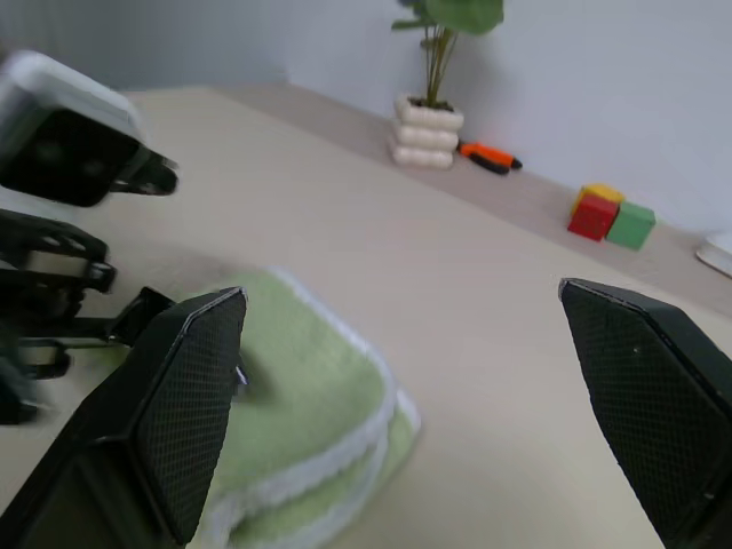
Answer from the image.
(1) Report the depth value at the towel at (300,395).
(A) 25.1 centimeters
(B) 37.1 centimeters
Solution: (A)
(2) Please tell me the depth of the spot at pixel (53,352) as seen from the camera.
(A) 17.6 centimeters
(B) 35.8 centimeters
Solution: (A)
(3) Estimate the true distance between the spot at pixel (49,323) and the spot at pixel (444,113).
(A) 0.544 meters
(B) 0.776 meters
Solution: (A)
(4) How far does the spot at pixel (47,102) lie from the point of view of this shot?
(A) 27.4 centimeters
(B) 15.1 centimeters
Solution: (B)
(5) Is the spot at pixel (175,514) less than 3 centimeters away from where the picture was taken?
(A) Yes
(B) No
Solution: (B)
